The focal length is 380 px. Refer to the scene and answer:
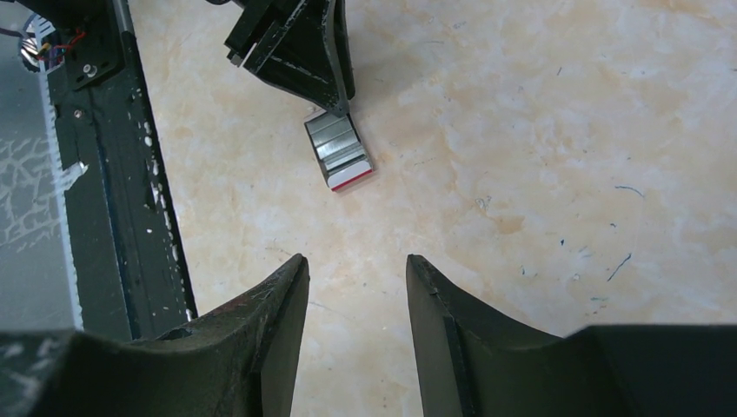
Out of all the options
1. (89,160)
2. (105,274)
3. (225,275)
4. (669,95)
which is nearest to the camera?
(669,95)

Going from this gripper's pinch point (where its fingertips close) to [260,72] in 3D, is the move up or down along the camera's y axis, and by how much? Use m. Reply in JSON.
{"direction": "up", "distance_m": 0.120}

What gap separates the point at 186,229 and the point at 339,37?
0.225 m

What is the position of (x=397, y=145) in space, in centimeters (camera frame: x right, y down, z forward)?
(2.4, -5.5, 31.4)

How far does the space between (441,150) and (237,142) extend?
0.630ft

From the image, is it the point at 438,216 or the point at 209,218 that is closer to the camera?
the point at 438,216

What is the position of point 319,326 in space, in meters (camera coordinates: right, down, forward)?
(-0.040, 0.094, 0.306)

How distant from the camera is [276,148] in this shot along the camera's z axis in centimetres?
34.5

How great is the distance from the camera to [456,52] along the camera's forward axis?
31.4 cm

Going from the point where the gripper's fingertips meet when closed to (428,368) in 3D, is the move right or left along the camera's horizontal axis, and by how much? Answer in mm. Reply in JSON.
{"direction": "right", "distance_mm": 20}

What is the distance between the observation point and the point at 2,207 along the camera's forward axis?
0.419 m

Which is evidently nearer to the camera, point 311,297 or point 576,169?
point 576,169

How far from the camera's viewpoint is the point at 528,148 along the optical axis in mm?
286

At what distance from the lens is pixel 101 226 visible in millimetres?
377

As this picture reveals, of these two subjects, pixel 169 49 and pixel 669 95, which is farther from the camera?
pixel 169 49

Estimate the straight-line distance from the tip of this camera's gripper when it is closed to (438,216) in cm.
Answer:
15.8

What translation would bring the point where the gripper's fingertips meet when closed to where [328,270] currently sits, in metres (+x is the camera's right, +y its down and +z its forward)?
(-0.030, 0.029, 0.163)

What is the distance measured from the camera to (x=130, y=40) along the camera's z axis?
419mm

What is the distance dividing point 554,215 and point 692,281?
9.3 cm

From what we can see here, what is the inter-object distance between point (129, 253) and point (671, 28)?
50.0cm

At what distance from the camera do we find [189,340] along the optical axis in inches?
2.71

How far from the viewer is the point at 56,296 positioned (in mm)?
377

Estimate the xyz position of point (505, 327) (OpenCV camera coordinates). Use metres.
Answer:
(0.029, 0.024, 0.078)

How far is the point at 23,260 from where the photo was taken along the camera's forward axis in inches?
15.63

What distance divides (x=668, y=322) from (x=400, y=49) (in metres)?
0.287

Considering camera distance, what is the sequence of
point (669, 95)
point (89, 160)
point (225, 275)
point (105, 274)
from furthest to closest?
point (89, 160) > point (105, 274) > point (225, 275) > point (669, 95)

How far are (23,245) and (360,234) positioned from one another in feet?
1.238
